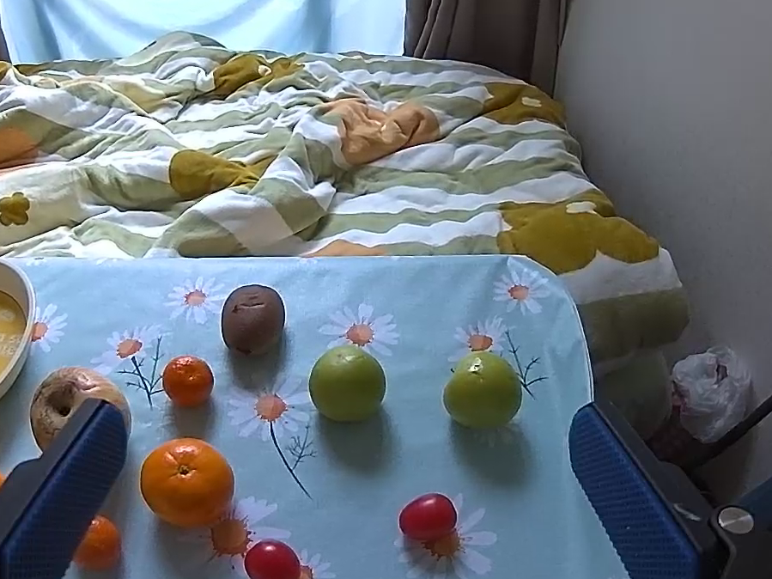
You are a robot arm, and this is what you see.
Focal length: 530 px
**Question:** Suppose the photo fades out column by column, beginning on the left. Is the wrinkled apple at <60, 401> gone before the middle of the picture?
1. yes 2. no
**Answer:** 1

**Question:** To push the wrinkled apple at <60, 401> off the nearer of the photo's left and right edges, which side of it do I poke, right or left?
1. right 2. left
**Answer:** 1

